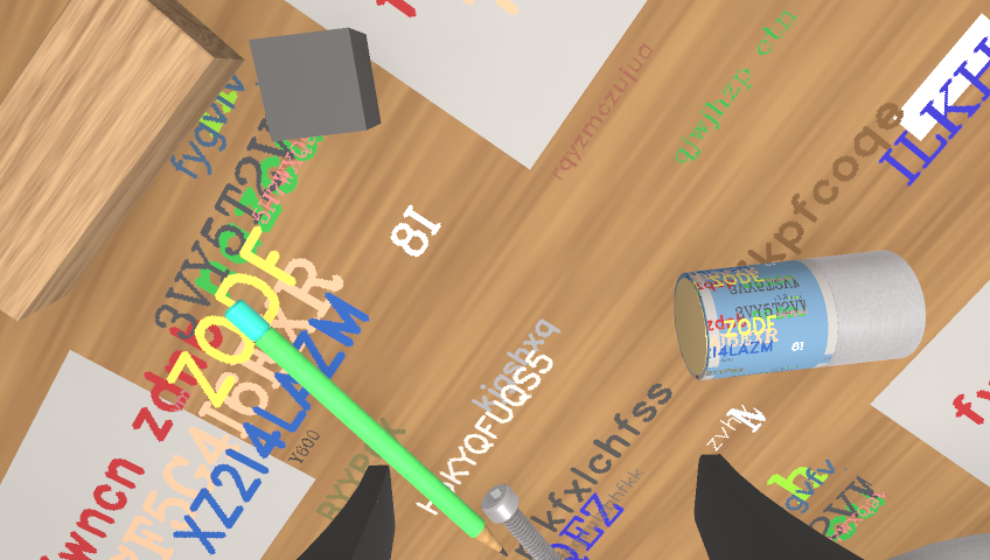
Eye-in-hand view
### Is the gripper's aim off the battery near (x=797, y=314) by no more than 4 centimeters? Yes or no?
No

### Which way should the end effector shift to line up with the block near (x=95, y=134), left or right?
The block near (x=95, y=134)? left.

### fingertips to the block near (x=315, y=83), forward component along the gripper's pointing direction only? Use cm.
5.4 centimeters from the fingertips.

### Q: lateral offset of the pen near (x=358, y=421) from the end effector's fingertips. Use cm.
Probably 5.5 centimeters to the left.

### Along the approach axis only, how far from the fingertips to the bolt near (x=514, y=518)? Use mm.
Around 69 millimeters to go.

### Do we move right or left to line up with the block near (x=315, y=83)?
Should be left.

